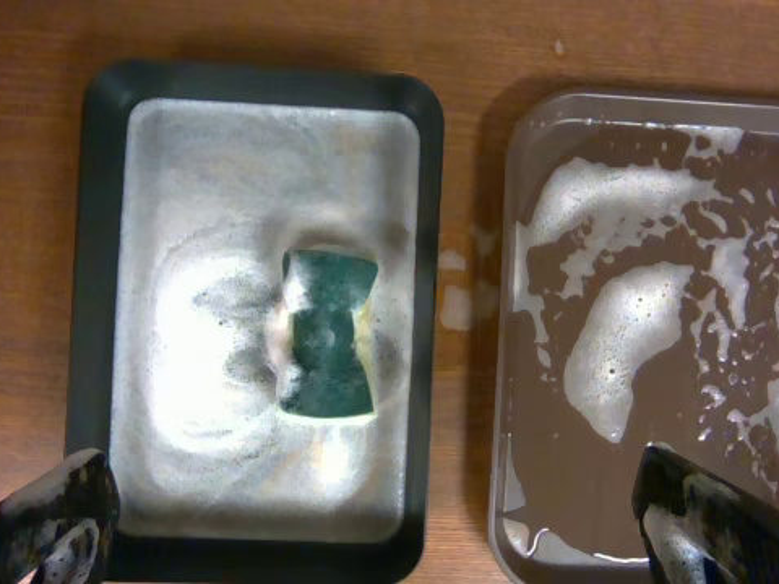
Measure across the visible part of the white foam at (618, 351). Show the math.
Actual size ≈ 10.7 cm
Edge pixels: (583, 412), (669, 264)
Apparent size = √((669 - 583)² + (412 - 264)²) = 171 px
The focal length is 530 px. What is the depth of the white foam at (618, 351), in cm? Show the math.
Distance from the camera = focal length · actual size / apparent size = 530 · 10.7 / 171 = 33.2 cm
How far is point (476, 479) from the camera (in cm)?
31.9
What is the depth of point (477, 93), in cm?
32.3
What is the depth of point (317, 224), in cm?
31.2
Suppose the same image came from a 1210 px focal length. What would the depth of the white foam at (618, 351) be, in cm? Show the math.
Distance from the camera = focal length · actual size / apparent size = 1210 · 10.7 / 171 = 75.7 cm
